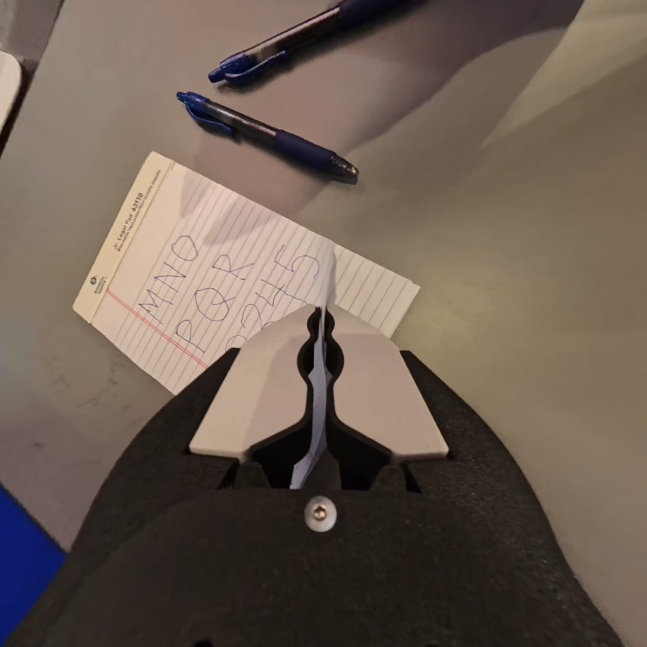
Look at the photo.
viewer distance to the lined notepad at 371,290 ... 14.7 cm.
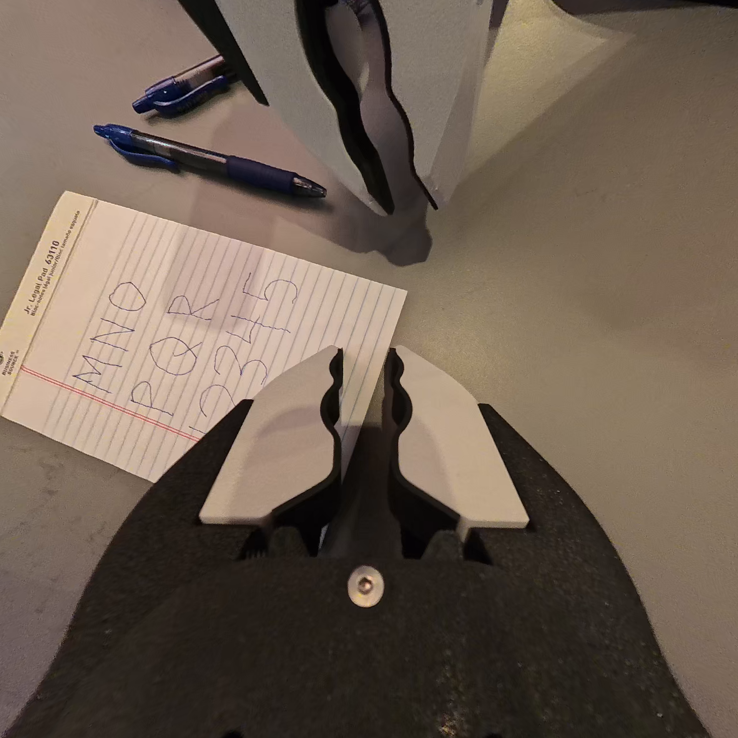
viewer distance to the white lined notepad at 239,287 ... 16.1 cm.
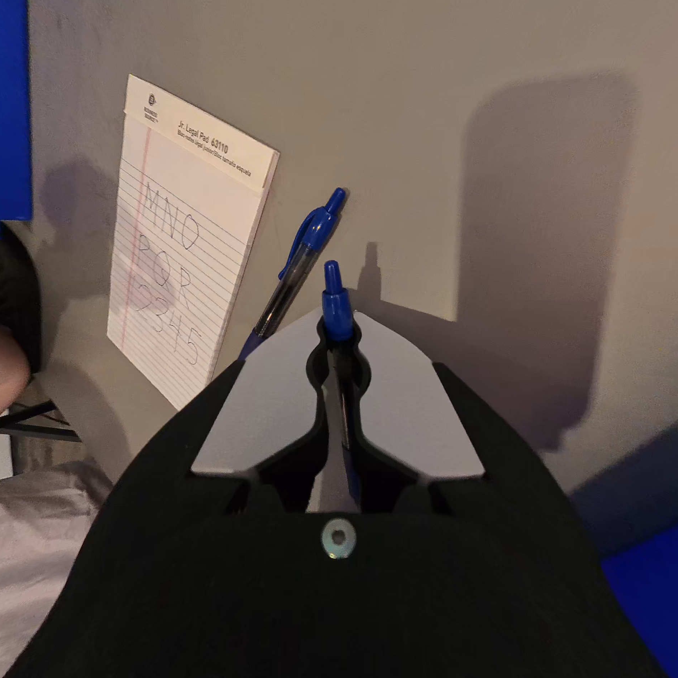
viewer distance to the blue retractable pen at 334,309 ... 10.5 cm.
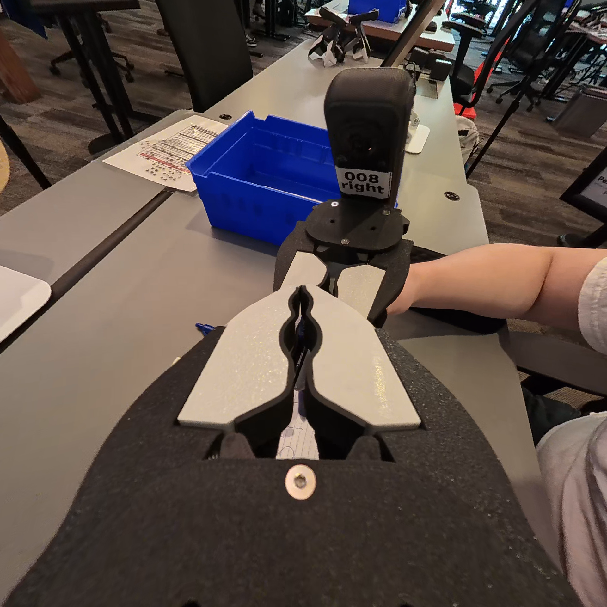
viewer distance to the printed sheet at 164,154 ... 52.1 cm.
